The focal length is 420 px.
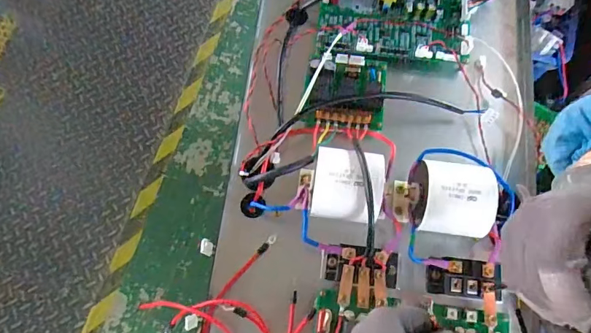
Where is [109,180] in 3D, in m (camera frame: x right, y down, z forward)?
(-0.528, 0.040, 1.203)

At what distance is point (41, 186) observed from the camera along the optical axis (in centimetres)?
120.5

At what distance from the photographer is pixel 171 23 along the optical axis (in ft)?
4.497

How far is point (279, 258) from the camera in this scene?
582mm

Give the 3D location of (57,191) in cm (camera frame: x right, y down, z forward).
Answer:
(-67.9, 7.2, 120.6)

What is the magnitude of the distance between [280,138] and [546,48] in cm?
87.9

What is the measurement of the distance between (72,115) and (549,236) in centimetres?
132.6

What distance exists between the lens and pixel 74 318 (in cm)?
109.7

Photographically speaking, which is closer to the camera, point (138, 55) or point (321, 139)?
point (321, 139)

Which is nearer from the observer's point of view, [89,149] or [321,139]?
[321,139]

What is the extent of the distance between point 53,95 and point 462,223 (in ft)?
4.180

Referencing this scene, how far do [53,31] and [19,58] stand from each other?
0.445ft

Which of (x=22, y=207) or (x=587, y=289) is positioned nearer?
(x=587, y=289)

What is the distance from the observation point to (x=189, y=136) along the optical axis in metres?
1.261

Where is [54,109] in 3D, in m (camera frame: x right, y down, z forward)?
(-0.730, -0.171, 1.280)

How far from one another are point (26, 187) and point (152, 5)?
68.5 centimetres

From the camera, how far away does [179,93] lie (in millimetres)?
1294

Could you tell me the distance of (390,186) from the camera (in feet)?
1.715

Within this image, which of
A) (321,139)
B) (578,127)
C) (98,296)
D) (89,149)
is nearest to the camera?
(578,127)

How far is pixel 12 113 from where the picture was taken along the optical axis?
127.3 centimetres

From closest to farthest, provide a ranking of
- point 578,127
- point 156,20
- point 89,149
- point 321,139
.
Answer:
1. point 578,127
2. point 321,139
3. point 89,149
4. point 156,20

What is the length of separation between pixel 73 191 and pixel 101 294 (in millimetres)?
306

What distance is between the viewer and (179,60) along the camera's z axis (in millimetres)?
1326
